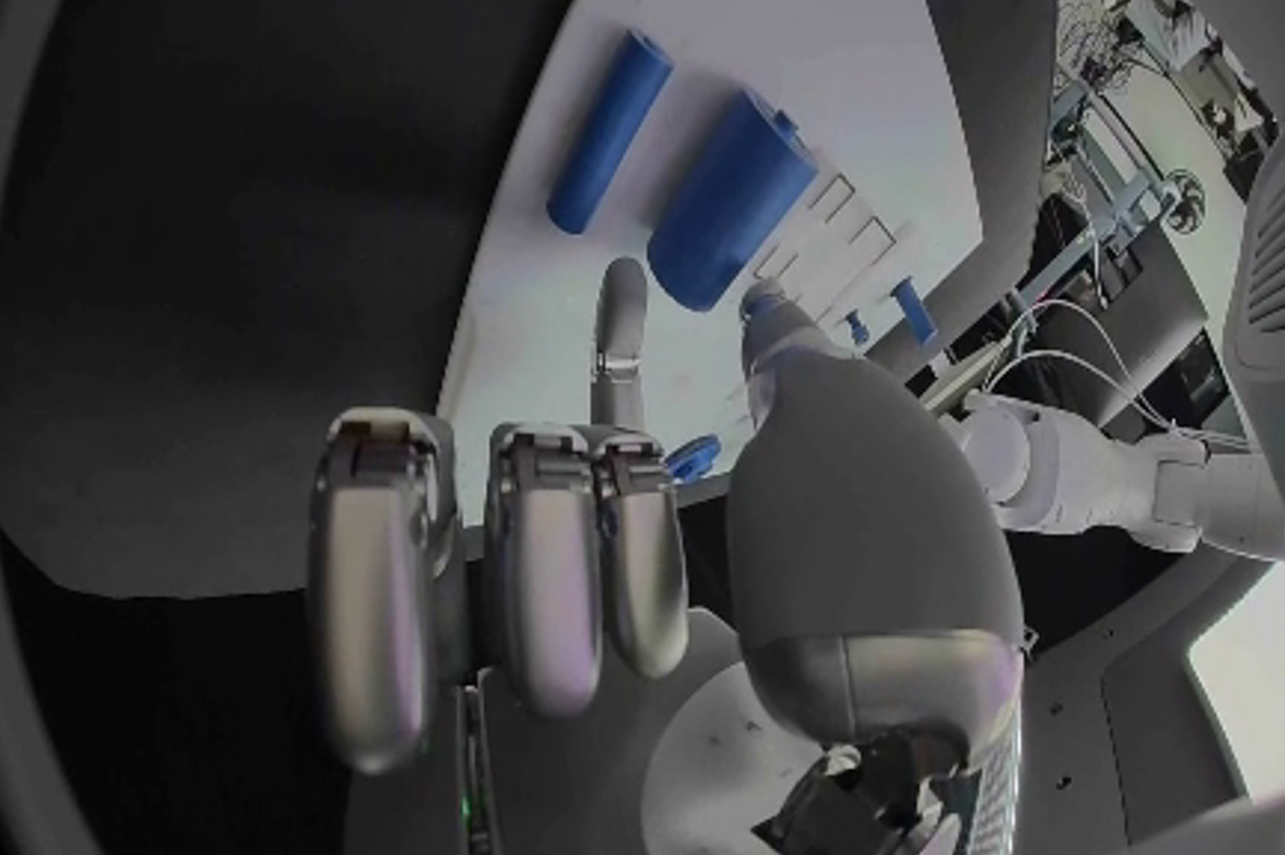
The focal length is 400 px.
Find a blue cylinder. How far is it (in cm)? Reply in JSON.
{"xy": [639, 72], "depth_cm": 8.8}
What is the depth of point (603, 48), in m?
0.09
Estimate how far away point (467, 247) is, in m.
0.12
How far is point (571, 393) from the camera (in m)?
0.20
